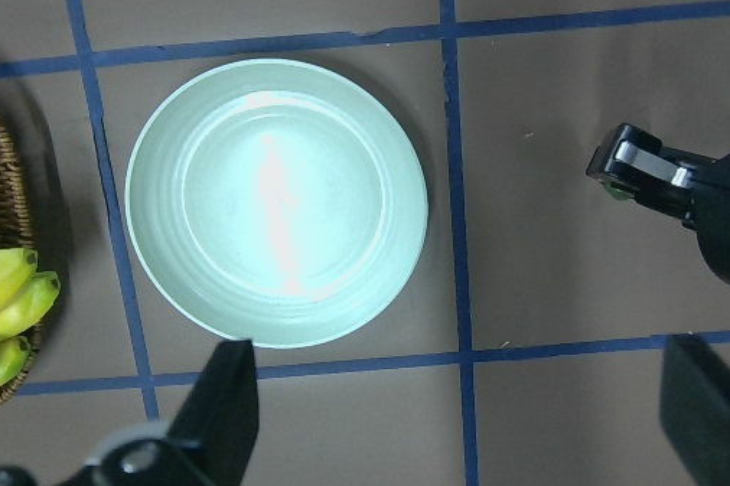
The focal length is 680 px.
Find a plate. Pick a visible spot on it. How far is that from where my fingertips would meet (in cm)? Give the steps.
Where the fingertips would meet: pixel (458, 352), depth ~ 15.9 cm
Plate: pixel (277, 189), depth ~ 45.9 cm
Ahead = object depth - fingertip depth = 45.9 - 15.9 = 30.0 cm
Right of the fingertips ~ -10.1 cm
Down from the fingertips ~ -3.8 cm
Total distance = sqrt(ahead**2 + right**2 + down**2) = sqrt(30.0**2 + (-10.1)**2 + (-3.8)**2) = 31.9 cm
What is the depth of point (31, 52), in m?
0.44
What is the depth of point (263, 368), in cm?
50.1
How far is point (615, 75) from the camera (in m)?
0.45
